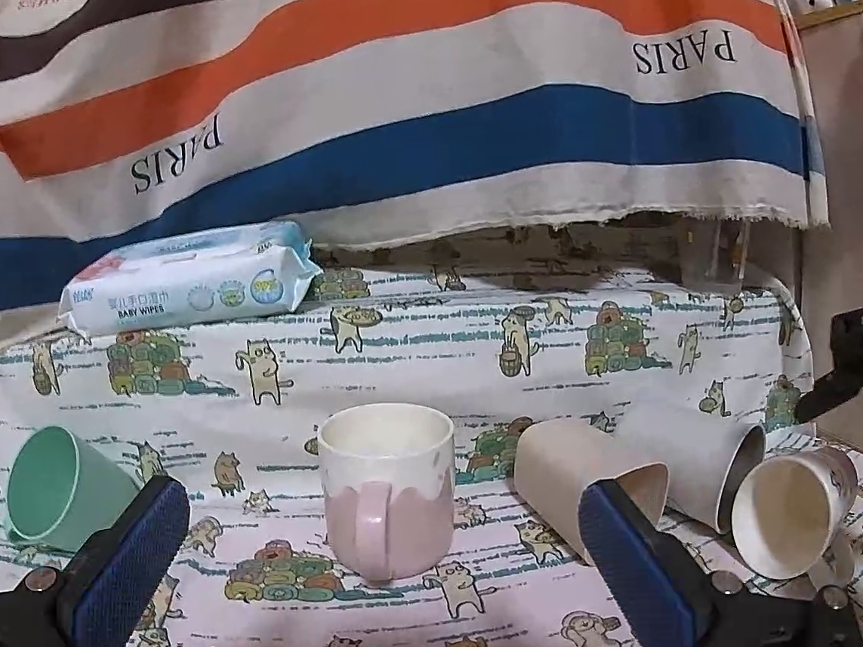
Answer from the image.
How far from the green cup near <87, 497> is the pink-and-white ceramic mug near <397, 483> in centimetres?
21.3 cm
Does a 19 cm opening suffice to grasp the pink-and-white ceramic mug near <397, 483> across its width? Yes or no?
yes
